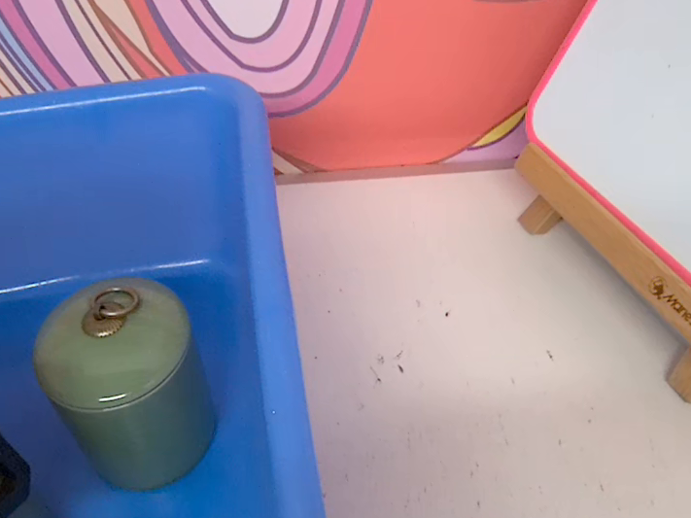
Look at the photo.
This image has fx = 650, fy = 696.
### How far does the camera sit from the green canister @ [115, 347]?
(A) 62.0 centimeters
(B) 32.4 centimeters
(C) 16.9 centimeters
B

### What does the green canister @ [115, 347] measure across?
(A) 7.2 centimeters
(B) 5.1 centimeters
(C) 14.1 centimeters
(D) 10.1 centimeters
A

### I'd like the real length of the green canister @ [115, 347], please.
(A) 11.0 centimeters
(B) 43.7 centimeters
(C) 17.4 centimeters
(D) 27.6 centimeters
A

